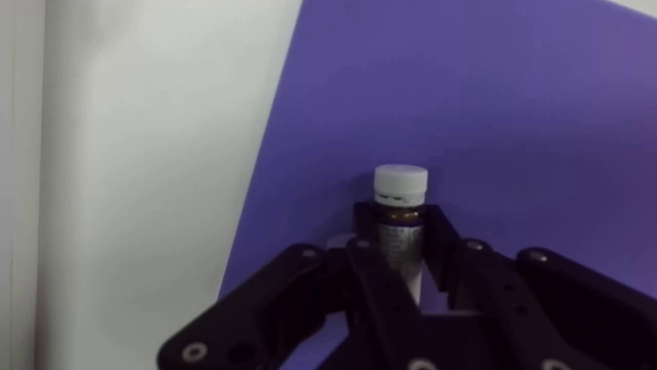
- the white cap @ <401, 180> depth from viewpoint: 15.5 cm.
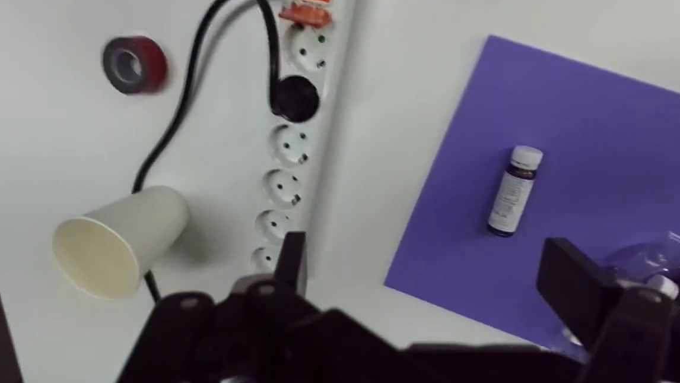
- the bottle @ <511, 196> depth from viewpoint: 36.2 cm.
